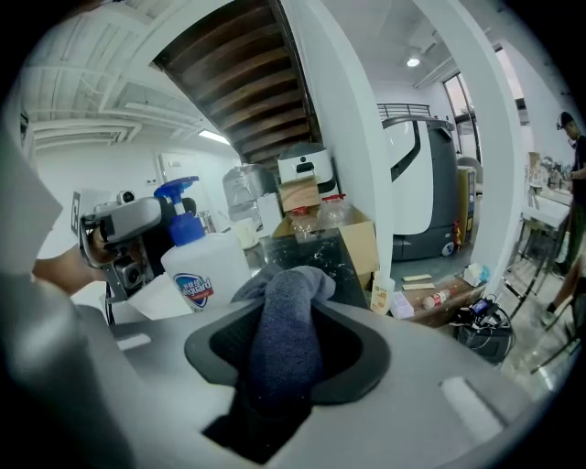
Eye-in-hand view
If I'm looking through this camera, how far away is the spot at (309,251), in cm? 35.1cm
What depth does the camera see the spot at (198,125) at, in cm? 194.6cm
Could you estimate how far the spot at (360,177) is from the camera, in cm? 72.2cm
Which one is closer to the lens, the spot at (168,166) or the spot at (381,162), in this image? The spot at (381,162)
